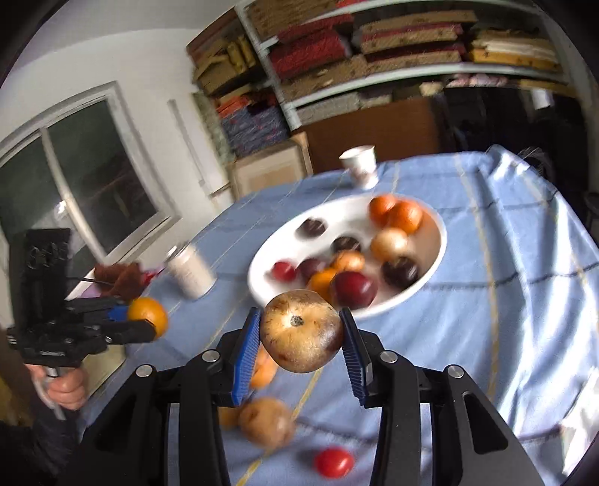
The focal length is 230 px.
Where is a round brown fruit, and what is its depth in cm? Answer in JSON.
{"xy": [301, 330], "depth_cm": 10.5}
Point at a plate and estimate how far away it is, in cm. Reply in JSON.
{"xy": [436, 261], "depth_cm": 19.9}
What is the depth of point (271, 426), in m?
0.14
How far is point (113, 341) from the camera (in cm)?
11.9
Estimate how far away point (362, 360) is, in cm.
8.0
